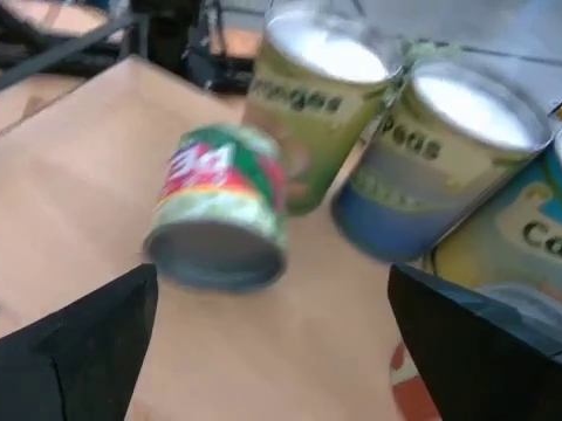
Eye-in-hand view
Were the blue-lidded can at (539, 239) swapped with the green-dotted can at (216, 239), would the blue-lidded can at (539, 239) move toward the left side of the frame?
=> yes
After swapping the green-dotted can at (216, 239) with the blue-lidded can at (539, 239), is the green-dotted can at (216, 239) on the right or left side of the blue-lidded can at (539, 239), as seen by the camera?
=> right
